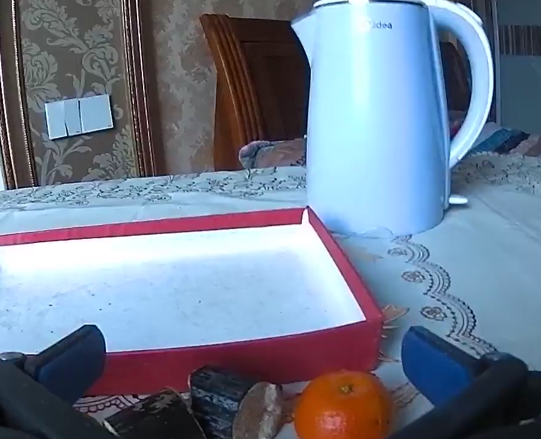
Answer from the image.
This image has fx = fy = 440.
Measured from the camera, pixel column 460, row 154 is forty-four centimetres away.
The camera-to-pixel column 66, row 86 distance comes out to ninety-nine centimetres.
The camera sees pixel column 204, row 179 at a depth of sixty-seven centimetres.
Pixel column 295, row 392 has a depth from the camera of twenty-two centimetres.
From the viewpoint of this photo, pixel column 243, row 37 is one hundred thirty-one centimetres away.
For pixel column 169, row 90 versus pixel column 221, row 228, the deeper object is pixel column 169, row 90.
